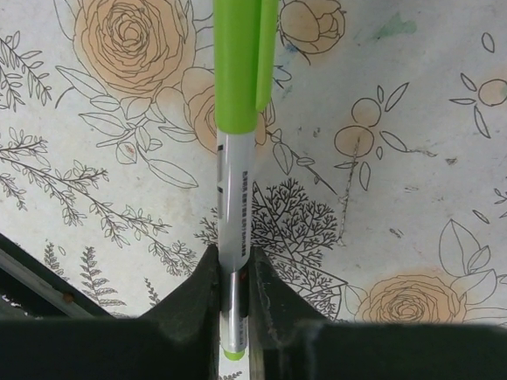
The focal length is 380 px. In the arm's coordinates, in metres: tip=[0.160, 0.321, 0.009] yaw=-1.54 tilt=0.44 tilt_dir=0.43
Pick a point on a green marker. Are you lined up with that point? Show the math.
Green marker: at (240, 96)
Going straight down, the gripper lands at: (237, 252)
Error right in the image ≈ 0.008 m
Error up in the image ≈ 0.067 m
Image right, in the arm's axes = (cos(yaw), sin(yaw)) = (cos(-1.54), sin(-1.54)) = (0.031, -1.000)
Image up, in the arm's axes = (-sin(yaw), cos(yaw)) = (1.000, 0.031)
Move = error right * image right + error up * image up = 0.008 * (0.031, -1.000) + 0.067 * (1.000, 0.031) = (0.067, -0.006) m
Target = tip + move = (0.160, 0.321) + (0.067, -0.006) = (0.227, 0.315) m
Length of the move = sqrt(0.067^2 + (-0.006)^2) = 0.067 m
Lined up (within 0.02 m)? 0.067 >= 0.02, so no
